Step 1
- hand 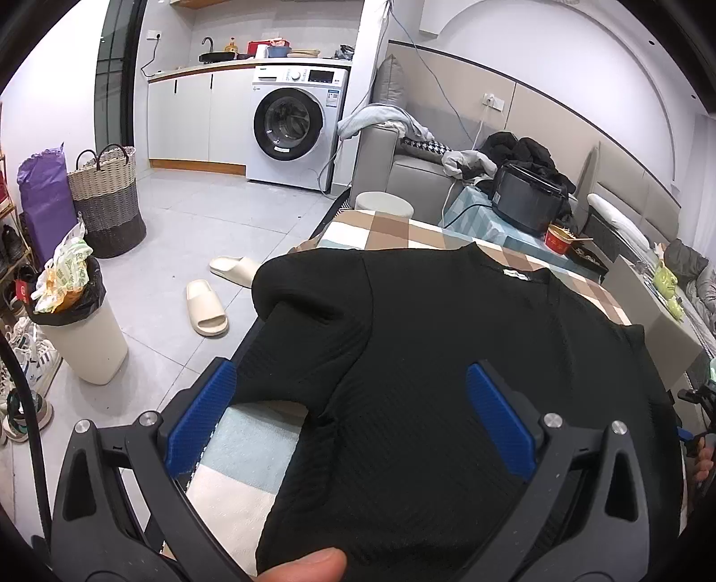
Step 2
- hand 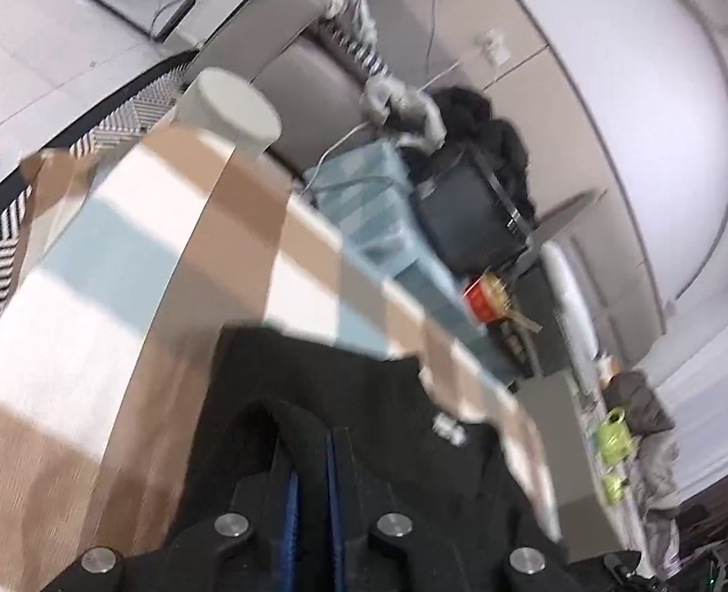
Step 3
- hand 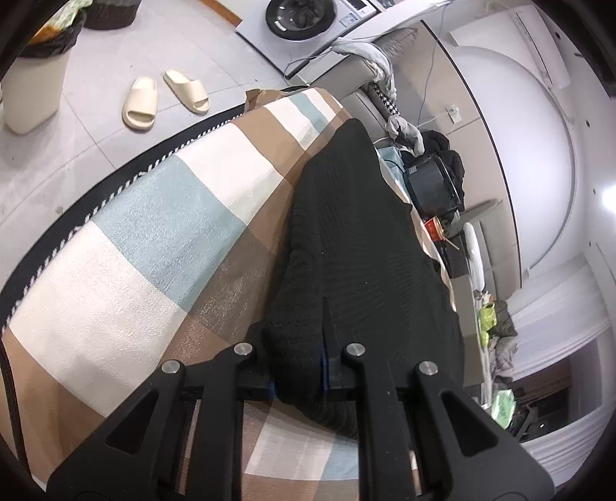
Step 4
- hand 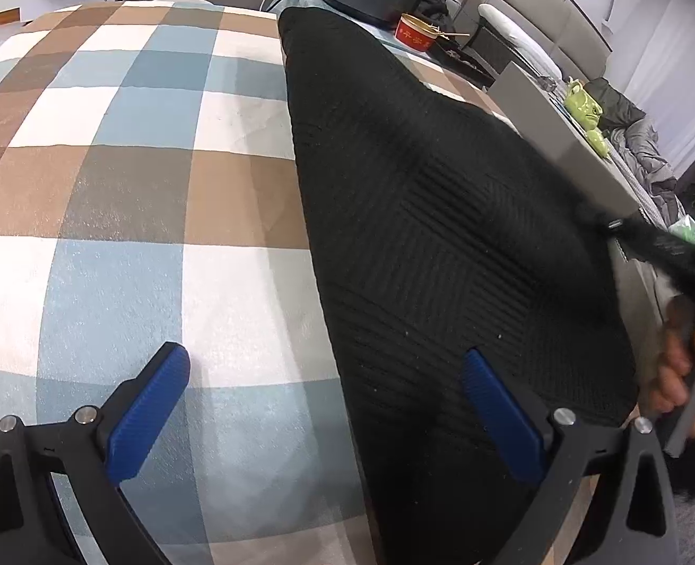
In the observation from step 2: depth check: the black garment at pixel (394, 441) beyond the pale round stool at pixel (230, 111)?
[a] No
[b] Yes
a
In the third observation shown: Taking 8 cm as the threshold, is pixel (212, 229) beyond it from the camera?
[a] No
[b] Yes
b
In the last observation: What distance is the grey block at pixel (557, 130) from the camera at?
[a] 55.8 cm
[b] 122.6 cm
a
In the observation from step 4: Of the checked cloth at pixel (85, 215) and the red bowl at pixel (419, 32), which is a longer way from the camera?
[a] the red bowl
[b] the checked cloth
a
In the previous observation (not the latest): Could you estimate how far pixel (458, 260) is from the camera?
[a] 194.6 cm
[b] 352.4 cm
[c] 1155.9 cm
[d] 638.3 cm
a
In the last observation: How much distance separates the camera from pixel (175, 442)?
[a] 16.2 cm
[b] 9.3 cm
b
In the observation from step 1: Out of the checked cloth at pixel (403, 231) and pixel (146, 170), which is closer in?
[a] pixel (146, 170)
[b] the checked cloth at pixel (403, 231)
b
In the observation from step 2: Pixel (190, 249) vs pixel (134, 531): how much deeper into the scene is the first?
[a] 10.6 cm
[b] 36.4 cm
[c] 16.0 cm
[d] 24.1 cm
a
